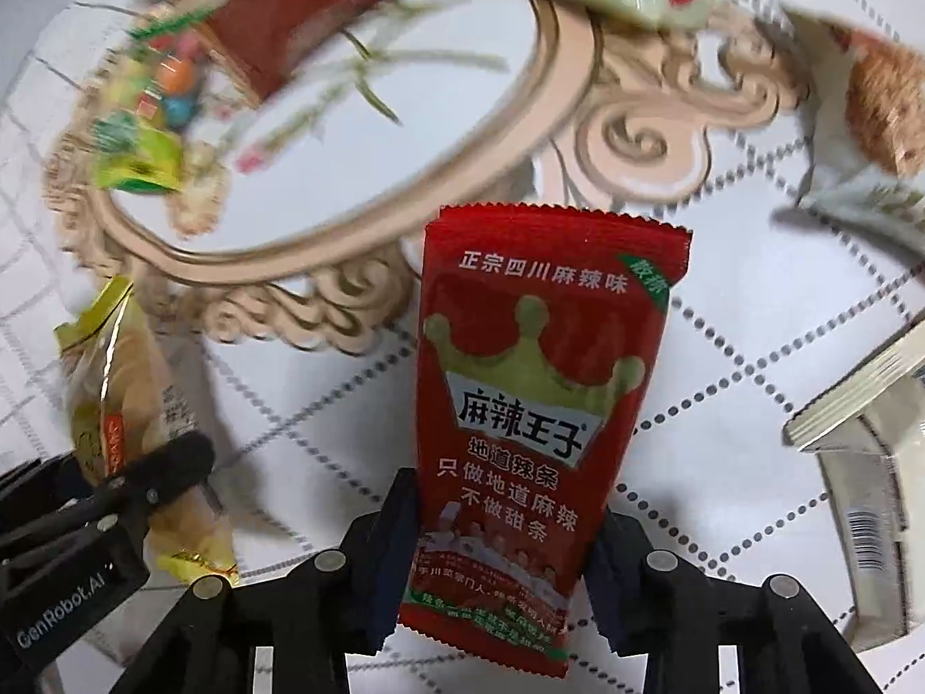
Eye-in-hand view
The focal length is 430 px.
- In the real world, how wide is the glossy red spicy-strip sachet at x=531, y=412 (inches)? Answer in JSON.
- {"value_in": 1.8}
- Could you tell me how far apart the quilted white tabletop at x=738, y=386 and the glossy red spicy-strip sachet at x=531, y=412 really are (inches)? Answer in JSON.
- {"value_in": 3.4}
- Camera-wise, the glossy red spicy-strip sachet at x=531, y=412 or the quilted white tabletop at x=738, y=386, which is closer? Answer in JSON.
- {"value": "glossy red spicy-strip sachet"}
